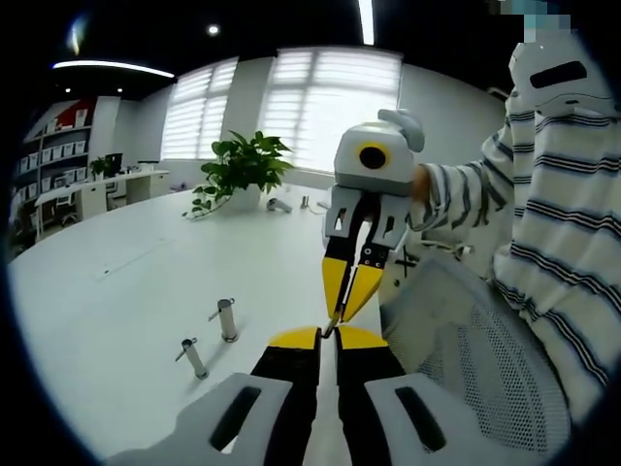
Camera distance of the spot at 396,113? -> 16.8 cm.
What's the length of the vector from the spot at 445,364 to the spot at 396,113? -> 31.4 cm.
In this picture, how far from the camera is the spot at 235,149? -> 76.8 cm.
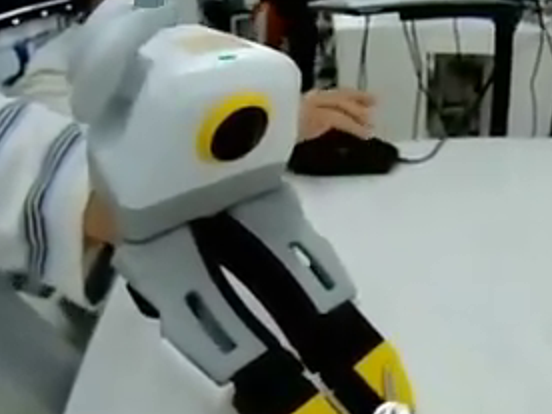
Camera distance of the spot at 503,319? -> 21.3 cm.
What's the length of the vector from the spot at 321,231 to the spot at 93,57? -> 23.6 cm.
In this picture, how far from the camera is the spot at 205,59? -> 12.5 cm.
